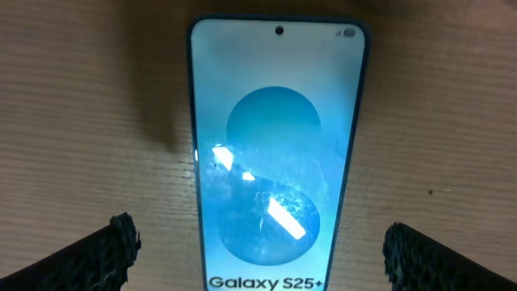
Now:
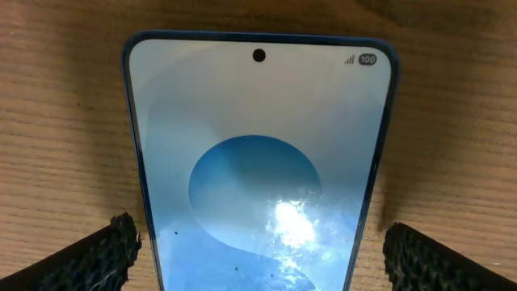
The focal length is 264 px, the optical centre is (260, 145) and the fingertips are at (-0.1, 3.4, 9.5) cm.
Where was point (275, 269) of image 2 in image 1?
[287, 194]
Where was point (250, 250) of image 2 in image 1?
[269, 179]
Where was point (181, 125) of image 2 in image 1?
[223, 81]
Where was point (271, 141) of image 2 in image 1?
[287, 91]
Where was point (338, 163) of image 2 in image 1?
[331, 107]
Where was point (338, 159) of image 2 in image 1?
[331, 104]
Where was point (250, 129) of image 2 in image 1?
[271, 82]
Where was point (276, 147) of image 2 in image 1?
[289, 96]
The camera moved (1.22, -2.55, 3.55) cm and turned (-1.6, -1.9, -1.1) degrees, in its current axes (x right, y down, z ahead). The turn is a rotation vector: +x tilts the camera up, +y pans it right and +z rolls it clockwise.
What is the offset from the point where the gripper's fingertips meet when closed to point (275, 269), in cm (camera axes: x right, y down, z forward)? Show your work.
Same point in image 1: (287, 194)
Lens distortion: small
Corrected for the turn = (287, 194) rotated by (1.6, 1.9, 1.1) degrees = (295, 187)
Shift in y = 187 − 269 = -82 px
Pixels from centre = 187 − 145 = 42 px
Depth = (focal length × move down − pixels from centre × move ahead) ÷ shift = (264 × (-2.55) − 42 × 3.55) ÷ (-82) = (-673.2 − 149.1) ÷ (-82) = -822.3 ÷ (-82) = 10.0 cm
Right of the camera = (x − centre x) × depth ÷ focal length = (275 − 260) × 10.0 ÷ 264 = 0.6 cm
Down from the camera = (y − centre y) × depth ÷ focal length = (269 − 145) × 10.0 ÷ 264 = 4.7 cm
From the fingertips = (right, down, depth) − fingertips = (0.6, 4.7, 10.0) − (-0.1, 3.4, 9.5) = (0.7, 1.3, 0.5) cm
Is that point where the fingertips would close? maybe
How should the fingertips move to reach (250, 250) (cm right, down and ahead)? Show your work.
Same point in image 1: (269, 179)
Lens distortion: small
Corrected for the turn = (269, 179) rotated by (1.6, 1.9, 1.1) degrees = (277, 172)
Shift in y = 172 − 250 = -78 px
Pixels from centre = 172 − 145 = 27 px
Depth = (focal length × move down − pixels from centre × move ahead) ÷ shift = (264 × (-2.55) − 27 × 3.55) ÷ (-78) = (-673.2 − 95.85) ÷ (-78) = -769.05 ÷ (-78) = 9.9 cm
Right of the camera = (x − centre x) × depth ÷ focal length = (250 − 260) × 9.9 ÷ 264 = -0.4 cm
Down from the camera = (y − centre y) × depth ÷ focal length = (250 − 145) × 9.9 ÷ 264 = 3.9 cm
From the fingertips = (right, down, depth) − fingertips = (-0.4, 3.9, 9.9) − (-0.1, 3.4, 9.5) = (-0.3, 0.5, 0.4) cm
Is that point where the fingertips would close? yes
